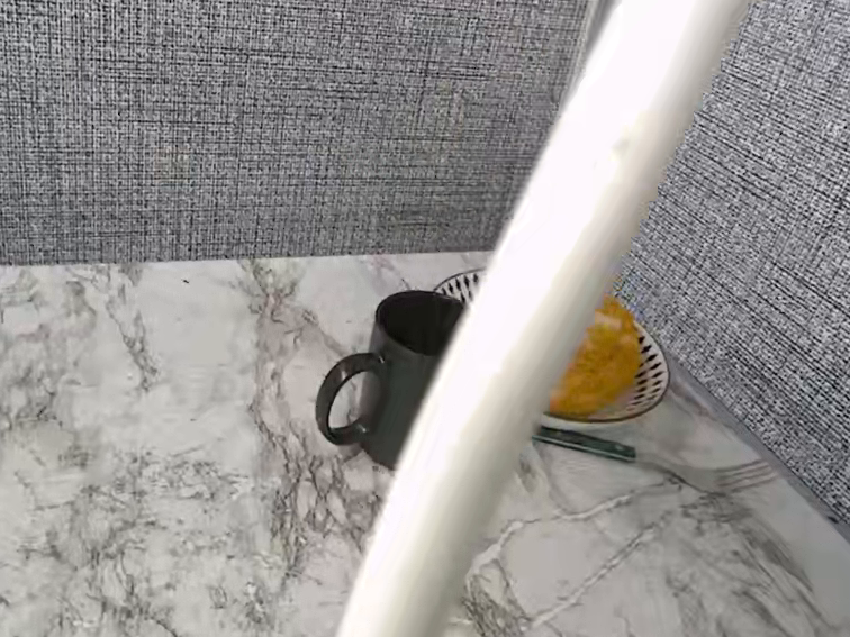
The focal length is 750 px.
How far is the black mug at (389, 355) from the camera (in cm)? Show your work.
True size ≈ 11.5 cm
Edge pixels: (349, 444), (419, 291)
Size in pixels = √((419 − 349)² + (444 − 291)²) = 168 px
Depth = focal length × true size ÷ size in pixels = 750 × 11.5 ÷ 168 = 51.3 cm
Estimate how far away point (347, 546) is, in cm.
47.9
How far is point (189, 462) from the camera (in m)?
0.521
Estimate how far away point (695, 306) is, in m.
0.753
